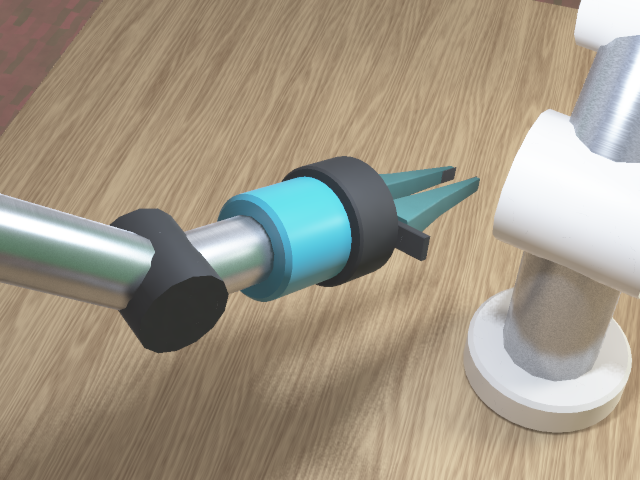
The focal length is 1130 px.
quick check: the spot at pixel (314, 237) or the spot at pixel (294, 418) closer to cam? the spot at pixel (314, 237)
Checking: how far is the spot at pixel (500, 394) from my camera right now? 0.926 m
What's the z-distance of the spot at pixel (378, 446) from the camera? 0.918 m
how far the spot at pixel (363, 395) from the spot at pixel (16, 297) 0.322 m
What is the distance between the camera and the spot at pixel (363, 395)? 0.953 m
Determine the distance from the spot at pixel (500, 394) to the spot at pixel (294, 418). 0.170 m
